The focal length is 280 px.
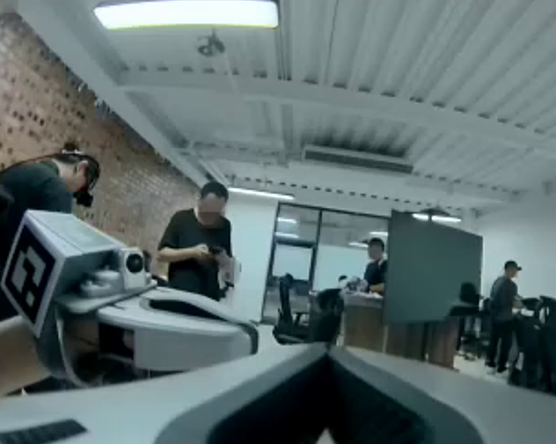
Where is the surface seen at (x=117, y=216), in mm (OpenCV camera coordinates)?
(-1818, -44, 3016)

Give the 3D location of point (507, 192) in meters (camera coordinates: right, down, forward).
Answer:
(3.873, -0.456, 3.699)

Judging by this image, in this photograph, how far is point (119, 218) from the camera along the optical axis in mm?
3048

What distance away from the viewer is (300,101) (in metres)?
2.369

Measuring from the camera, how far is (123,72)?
8.376 ft

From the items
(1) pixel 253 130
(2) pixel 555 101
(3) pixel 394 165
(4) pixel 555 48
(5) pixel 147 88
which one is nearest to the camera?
(4) pixel 555 48

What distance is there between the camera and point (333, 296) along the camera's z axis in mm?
1753

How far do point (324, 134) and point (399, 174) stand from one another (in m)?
1.074

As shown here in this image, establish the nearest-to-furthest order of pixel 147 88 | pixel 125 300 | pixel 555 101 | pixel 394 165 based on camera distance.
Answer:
pixel 125 300 < pixel 555 101 < pixel 147 88 < pixel 394 165

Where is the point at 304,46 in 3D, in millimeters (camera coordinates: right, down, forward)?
(171, -1385, 1939)

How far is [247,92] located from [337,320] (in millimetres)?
2075

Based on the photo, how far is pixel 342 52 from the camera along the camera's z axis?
1.910 meters

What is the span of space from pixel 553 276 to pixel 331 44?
425.0cm

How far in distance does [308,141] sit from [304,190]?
118.5cm

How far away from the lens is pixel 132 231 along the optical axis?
10.917ft

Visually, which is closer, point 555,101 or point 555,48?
point 555,48

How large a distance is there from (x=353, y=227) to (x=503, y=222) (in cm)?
285.3

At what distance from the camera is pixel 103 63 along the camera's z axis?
225.9cm

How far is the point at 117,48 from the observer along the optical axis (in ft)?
7.364

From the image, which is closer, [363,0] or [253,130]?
[363,0]

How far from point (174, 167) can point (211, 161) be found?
61.4 cm

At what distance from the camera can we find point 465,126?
2202 mm

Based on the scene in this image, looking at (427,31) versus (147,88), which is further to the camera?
(147,88)
